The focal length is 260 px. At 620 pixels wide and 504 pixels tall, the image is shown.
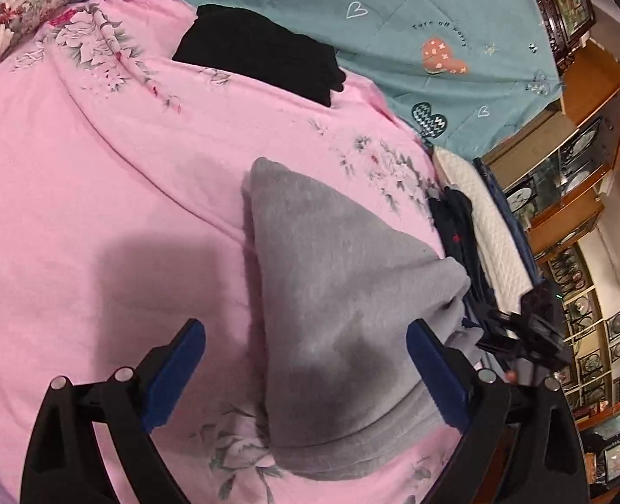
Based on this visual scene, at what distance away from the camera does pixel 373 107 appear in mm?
555

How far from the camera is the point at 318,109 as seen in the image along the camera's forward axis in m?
0.387

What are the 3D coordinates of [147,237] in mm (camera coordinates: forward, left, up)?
(165, 118, 10)

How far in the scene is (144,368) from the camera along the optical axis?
70mm

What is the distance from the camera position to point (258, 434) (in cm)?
14.5

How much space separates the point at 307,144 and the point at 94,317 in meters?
0.325

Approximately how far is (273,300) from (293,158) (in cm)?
22.2

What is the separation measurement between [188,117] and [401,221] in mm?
362

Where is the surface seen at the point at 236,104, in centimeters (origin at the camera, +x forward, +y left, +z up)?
(28.8, 9.2, 18.8)

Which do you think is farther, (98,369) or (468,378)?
(98,369)

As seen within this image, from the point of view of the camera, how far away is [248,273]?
20.7cm

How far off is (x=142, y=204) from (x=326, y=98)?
34.1cm

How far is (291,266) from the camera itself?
0.153 meters

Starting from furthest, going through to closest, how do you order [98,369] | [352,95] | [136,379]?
1. [352,95]
2. [98,369]
3. [136,379]

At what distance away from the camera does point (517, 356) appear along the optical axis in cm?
23.2

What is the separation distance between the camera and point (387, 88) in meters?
0.580

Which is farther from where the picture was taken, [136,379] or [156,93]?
[156,93]

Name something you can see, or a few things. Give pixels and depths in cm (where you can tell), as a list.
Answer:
- pink floral bedsheet (89, 189): 14.6 cm
- teal quilt (390, 26)
- folded black garment (261, 56): 30.4 cm
